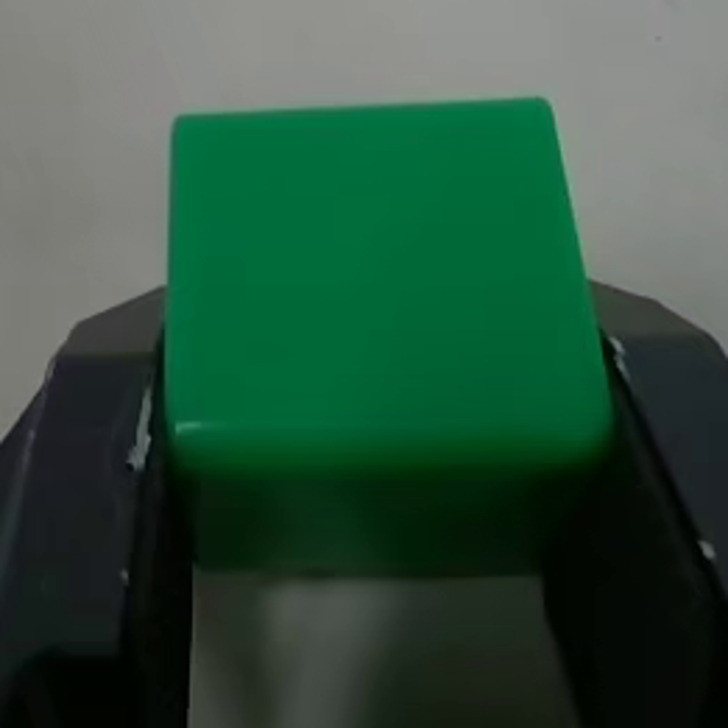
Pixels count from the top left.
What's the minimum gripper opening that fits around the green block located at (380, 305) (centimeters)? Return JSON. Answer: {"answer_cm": 2.8}
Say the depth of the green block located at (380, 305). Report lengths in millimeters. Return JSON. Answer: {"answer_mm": 72}
